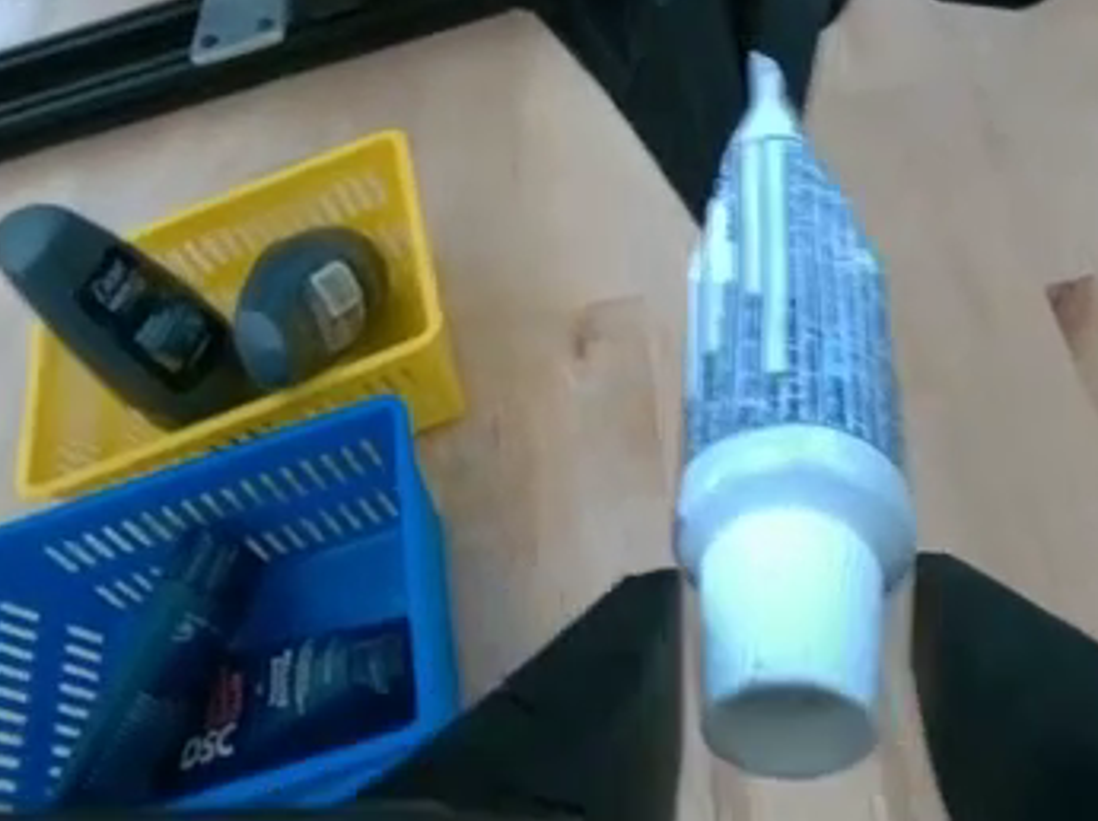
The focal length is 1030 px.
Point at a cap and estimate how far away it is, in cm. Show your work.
Pixel: (790, 580)
Opposite edges: (790, 507), (790, 778)
Span in the image = 778 − 507 = 271 px
Actual span ≈ 2.4 cm
Depth = focal length × actual span ÷ span in the image = 1030 × 2.4 ÷ 271 = 9.1 cm
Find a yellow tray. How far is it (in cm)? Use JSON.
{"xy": [90, 447], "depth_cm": 36.5}
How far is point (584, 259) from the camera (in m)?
0.413
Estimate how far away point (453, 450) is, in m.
0.376
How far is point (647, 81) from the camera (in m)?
0.164
